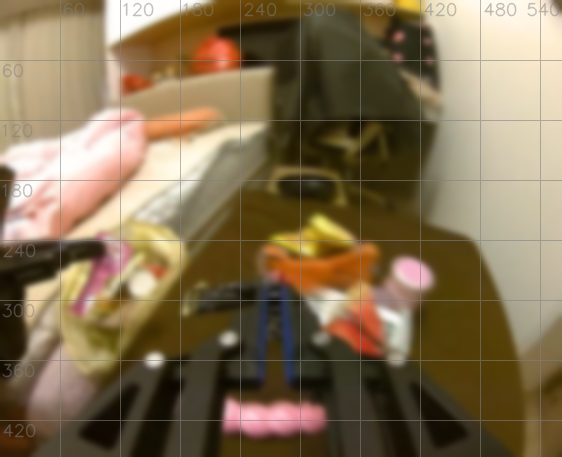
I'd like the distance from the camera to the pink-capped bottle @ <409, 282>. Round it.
around 24 centimeters

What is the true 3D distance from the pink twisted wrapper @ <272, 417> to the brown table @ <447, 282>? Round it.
around 33 centimeters

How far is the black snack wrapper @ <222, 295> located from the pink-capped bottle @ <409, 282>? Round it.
around 21 centimeters

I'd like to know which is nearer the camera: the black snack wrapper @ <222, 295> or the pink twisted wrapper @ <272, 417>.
the black snack wrapper

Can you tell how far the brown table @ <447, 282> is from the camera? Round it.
around 32 centimeters

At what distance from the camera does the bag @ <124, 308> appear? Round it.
around 27 centimeters

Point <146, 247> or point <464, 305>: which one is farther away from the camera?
point <146, 247>

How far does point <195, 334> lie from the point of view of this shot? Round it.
around 24 centimeters

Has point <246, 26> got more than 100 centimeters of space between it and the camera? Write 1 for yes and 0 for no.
1

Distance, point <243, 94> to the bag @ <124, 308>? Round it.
around 126 centimeters

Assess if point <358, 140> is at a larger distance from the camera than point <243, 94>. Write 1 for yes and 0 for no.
0

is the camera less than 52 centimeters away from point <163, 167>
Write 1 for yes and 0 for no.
0

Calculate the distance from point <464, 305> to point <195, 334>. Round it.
around 38 centimeters

